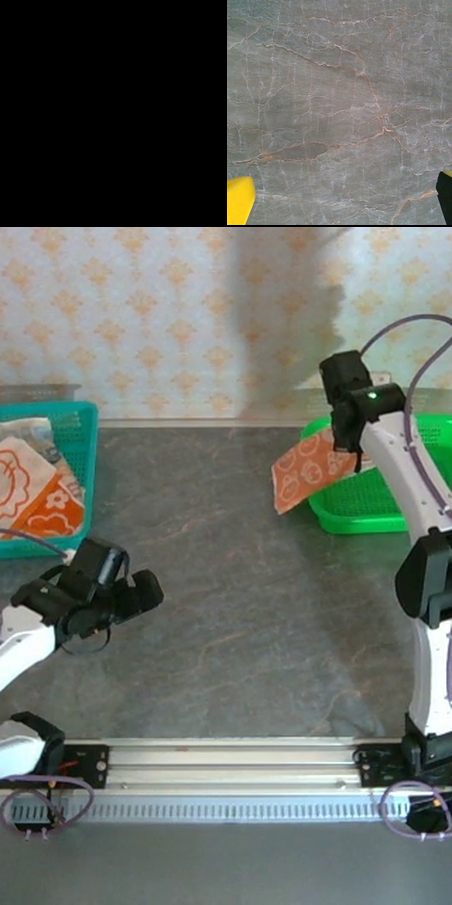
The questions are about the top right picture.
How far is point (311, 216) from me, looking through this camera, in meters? 0.18
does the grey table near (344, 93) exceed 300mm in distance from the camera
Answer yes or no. No.
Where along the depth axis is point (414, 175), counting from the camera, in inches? 9
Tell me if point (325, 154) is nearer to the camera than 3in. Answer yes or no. No.
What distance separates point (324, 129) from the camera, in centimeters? 18
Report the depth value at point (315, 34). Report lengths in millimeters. 176
